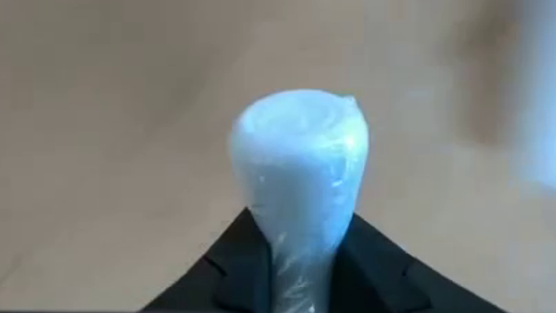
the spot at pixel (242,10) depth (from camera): 0.11 metres
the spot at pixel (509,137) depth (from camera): 0.16 metres
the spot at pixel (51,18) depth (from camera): 0.10 metres
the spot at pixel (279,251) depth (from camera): 0.09 metres
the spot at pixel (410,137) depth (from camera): 0.15 metres
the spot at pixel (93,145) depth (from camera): 0.12 metres
